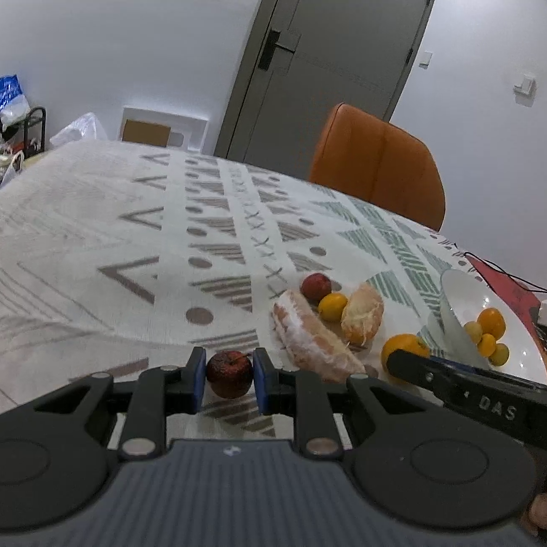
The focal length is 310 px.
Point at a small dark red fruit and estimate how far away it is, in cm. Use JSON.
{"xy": [229, 375], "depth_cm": 13.1}
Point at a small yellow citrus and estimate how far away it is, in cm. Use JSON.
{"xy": [332, 306], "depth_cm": 23.1}
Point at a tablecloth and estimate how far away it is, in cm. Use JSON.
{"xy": [66, 236], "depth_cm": 22.7}
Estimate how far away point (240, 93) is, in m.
1.399
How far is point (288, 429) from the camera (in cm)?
16.2
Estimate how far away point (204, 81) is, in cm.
135.1
